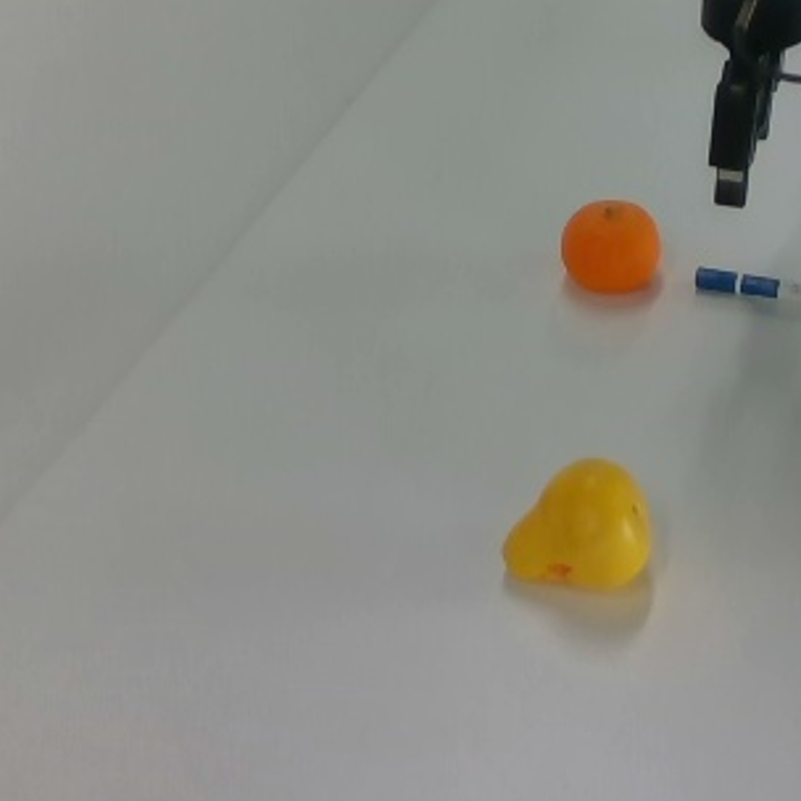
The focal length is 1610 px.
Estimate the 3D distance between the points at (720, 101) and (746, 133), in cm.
2.7
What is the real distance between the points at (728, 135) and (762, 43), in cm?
6.3
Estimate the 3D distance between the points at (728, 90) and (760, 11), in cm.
5.3
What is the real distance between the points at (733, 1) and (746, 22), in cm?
1.6
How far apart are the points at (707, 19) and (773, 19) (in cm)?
4.7
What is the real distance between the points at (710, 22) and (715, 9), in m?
0.012
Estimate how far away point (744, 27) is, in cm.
103.3
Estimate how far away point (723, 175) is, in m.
1.081
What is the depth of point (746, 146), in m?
1.043
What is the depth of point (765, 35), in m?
1.032
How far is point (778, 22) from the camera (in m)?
1.027
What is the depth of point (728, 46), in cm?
104.6
